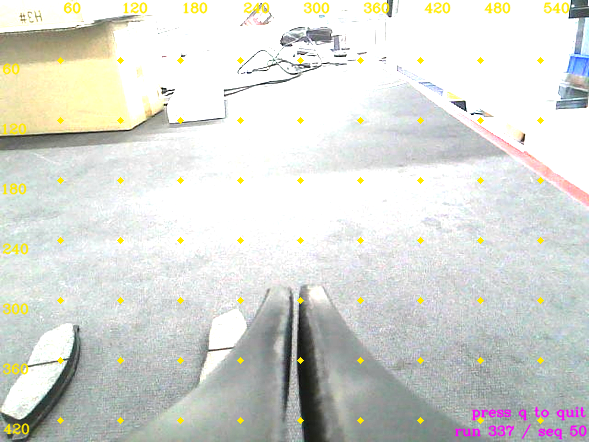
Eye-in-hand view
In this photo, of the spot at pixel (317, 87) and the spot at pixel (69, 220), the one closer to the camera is the spot at pixel (69, 220).
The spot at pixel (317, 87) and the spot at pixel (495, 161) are 85.2cm apart.
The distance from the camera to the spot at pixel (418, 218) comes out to 56.5cm.
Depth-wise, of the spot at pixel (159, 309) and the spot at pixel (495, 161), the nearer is the spot at pixel (159, 309).
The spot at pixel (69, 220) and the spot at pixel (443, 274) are 49.6cm apart.
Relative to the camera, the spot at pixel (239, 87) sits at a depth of 158.7cm.
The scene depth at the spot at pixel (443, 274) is 45.0cm.
